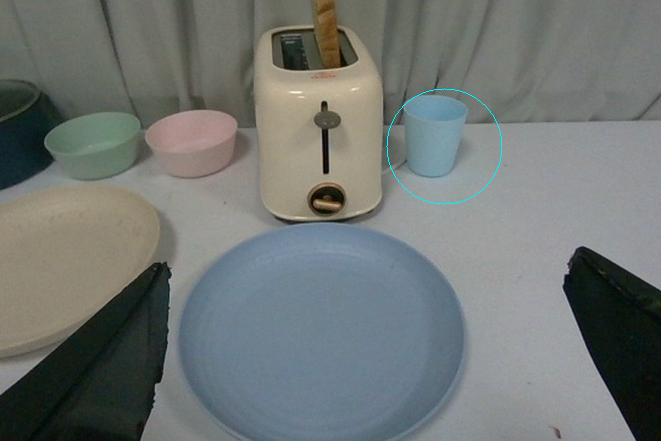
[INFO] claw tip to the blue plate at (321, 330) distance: 31.8 cm
